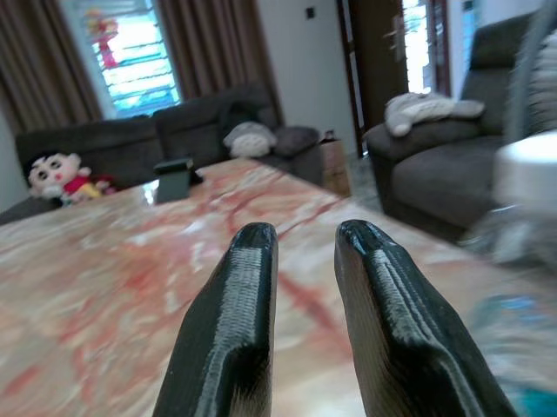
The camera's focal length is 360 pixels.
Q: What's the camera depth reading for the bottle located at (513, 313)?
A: 21.1cm.
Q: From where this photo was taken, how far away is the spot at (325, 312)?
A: 27.3cm.
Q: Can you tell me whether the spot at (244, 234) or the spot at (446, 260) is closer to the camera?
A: The spot at (244, 234).
